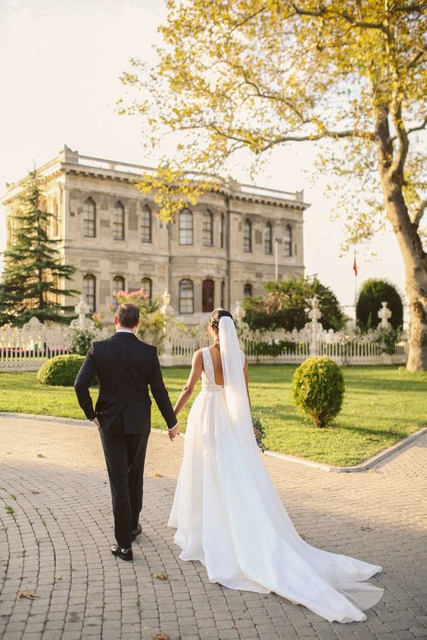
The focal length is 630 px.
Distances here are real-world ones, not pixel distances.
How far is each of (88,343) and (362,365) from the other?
485 inches

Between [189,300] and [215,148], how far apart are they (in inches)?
867

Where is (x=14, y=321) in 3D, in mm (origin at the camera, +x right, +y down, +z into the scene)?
(-9509, 91, 30109)

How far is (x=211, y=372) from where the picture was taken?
533cm

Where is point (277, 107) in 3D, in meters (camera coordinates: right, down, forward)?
(2.19, -7.26, 21.50)

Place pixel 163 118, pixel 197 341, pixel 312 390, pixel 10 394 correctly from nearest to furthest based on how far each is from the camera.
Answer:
pixel 312 390, pixel 10 394, pixel 163 118, pixel 197 341

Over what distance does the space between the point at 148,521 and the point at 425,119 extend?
19173 millimetres

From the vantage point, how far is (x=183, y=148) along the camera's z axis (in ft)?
69.2

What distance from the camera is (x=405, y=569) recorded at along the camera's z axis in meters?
4.72

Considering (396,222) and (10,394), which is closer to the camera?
(10,394)

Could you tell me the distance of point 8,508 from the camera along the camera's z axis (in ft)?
19.9

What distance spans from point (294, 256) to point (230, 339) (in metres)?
44.3

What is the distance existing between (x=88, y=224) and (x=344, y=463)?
33.6 m

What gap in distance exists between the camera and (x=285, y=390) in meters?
17.3

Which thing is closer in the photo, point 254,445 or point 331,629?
point 331,629

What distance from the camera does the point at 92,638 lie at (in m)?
3.56

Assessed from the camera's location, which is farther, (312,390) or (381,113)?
(381,113)

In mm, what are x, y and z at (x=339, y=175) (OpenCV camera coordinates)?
(5005, -5757, 24984)

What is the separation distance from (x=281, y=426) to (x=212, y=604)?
728 cm

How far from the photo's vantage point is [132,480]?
16.6ft

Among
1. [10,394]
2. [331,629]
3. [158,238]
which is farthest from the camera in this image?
[158,238]

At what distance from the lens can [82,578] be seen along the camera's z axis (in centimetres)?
444

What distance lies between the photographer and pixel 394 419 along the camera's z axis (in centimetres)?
1232
